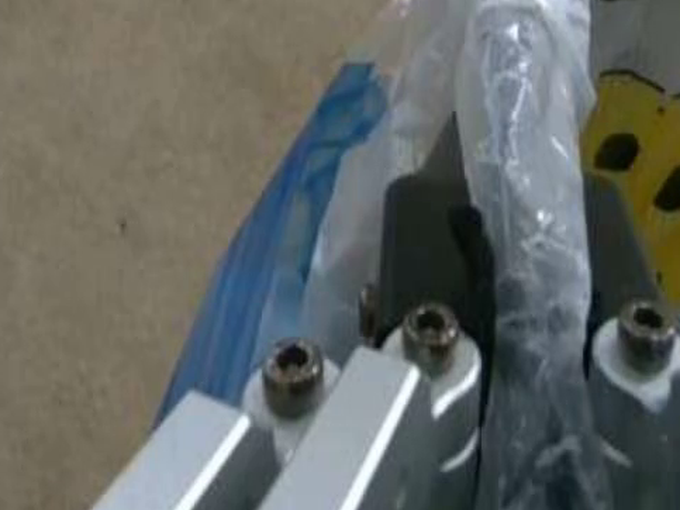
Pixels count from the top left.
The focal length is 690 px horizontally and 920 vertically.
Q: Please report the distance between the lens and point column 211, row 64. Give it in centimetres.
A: 63.8
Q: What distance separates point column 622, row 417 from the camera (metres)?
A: 0.090
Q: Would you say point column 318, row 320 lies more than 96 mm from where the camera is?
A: Yes
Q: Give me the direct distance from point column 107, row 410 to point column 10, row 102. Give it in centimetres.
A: 21.3
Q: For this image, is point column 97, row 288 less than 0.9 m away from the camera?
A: Yes
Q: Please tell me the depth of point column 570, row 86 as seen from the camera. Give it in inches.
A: 4.3
